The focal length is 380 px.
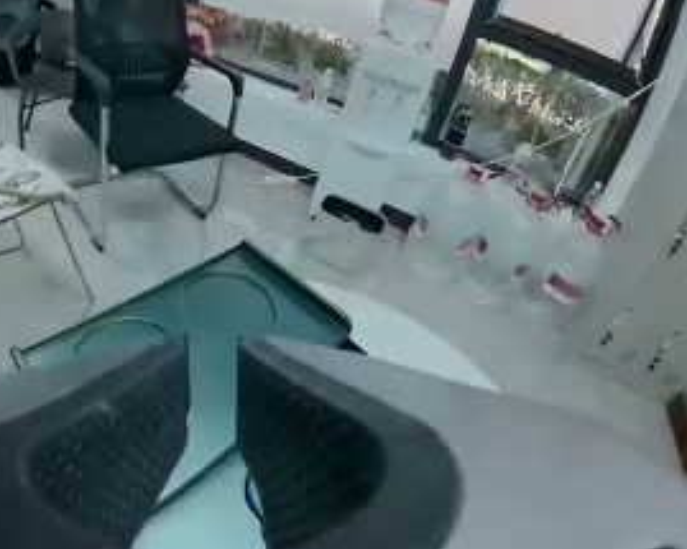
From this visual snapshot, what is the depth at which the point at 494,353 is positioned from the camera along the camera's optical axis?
1.758m

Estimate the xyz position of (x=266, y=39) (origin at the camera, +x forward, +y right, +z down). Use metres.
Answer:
(2.169, -0.433, -1.516)

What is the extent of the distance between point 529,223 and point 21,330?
78.96 inches

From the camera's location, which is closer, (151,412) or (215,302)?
(151,412)

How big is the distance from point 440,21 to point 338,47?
86.7 cm

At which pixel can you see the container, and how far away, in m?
[200, 340], 0.313 m

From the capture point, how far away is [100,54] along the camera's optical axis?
3.346 feet

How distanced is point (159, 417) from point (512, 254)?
6.318ft

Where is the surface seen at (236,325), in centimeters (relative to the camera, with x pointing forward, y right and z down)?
(33.9, -9.0, 4.7)

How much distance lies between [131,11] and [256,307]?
140.1 cm

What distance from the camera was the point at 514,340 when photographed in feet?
6.133

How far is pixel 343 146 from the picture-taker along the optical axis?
1.725 metres

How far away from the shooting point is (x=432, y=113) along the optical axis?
2.159 m

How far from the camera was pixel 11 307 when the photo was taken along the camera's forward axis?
3.166 ft

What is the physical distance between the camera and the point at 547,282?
75.37 inches

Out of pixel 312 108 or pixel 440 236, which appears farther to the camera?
pixel 312 108

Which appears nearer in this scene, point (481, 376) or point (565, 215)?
point (481, 376)

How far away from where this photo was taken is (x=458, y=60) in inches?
77.46
